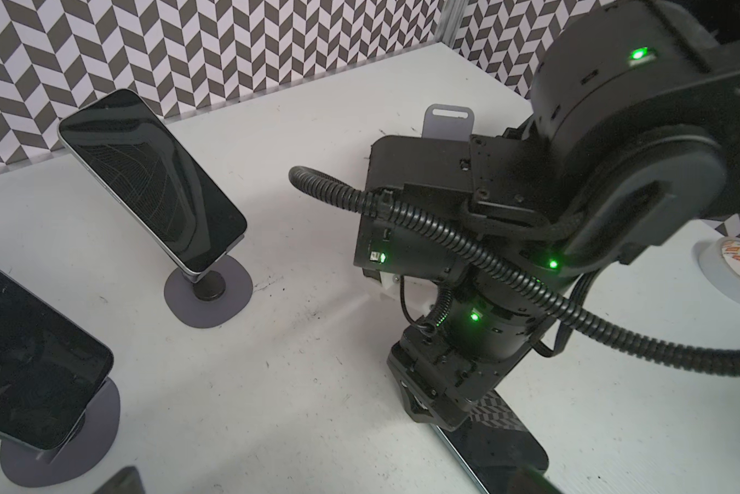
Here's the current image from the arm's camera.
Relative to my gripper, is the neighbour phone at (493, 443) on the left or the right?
right
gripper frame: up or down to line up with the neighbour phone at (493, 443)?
down
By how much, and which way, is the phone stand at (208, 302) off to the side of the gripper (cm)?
left: 10.8 cm
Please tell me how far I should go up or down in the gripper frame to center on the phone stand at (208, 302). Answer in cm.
down: 10.2 cm
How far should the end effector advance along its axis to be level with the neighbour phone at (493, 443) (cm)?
approx. 16.3 cm
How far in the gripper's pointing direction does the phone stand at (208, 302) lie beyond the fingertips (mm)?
approx. 259 mm
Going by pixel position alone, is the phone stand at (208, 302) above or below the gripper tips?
above
